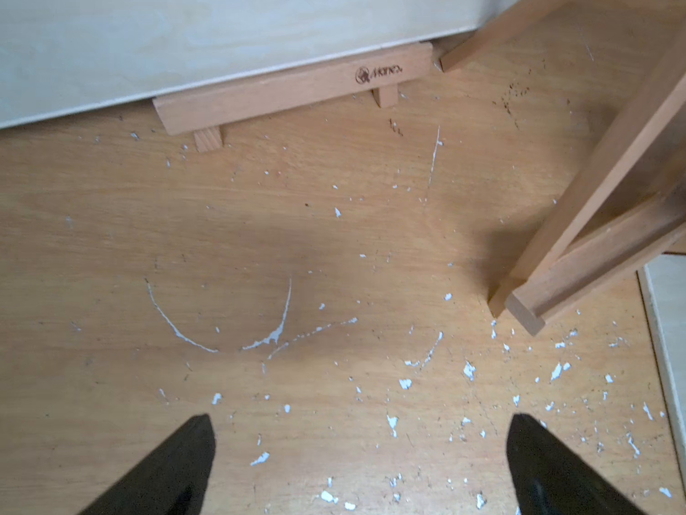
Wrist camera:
What distance separates the surface at (185, 288) from the camera? (in m) Number only.
0.218
Compute the depth of the surface at (429, 383) in camera coordinates. (in m) Number only.
0.221
Now find how far the surface at (170, 319) is from the surface at (435, 417). (in m) Number only.
0.194
What distance is there between the surface at (526, 336) and the surface at (262, 384)? (in m) Number only.
0.202
does the camera sit more than 0.5 m from the surface at (435, 417)
nope
